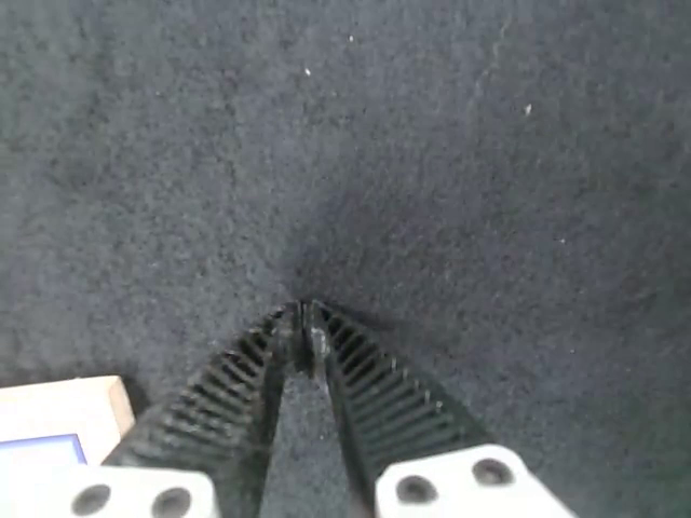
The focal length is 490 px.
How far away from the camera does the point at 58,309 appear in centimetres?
12.5

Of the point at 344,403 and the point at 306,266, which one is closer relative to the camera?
the point at 344,403

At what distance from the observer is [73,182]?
0.382ft

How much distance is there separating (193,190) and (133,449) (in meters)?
0.058

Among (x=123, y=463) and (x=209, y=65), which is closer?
(x=123, y=463)

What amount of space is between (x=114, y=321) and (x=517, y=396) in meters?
0.104

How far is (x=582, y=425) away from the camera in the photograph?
0.126m

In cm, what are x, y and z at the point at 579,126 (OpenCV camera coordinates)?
(5.3, -2.7, 10.9)

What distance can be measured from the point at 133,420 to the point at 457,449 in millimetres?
90

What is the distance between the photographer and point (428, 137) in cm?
11.1

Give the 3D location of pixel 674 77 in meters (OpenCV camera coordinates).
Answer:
(0.072, -0.038, 0.105)

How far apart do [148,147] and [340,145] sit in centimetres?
4.4

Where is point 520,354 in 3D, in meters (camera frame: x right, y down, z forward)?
(0.045, 0.026, 0.122)

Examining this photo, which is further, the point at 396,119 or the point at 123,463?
the point at 396,119

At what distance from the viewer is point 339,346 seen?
0.360 feet

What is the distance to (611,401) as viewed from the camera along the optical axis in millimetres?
124

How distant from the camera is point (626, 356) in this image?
0.398 ft

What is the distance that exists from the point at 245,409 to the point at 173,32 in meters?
0.081

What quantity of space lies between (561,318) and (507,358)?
0.016 metres

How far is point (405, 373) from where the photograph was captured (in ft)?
0.327

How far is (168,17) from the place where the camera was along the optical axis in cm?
10.7
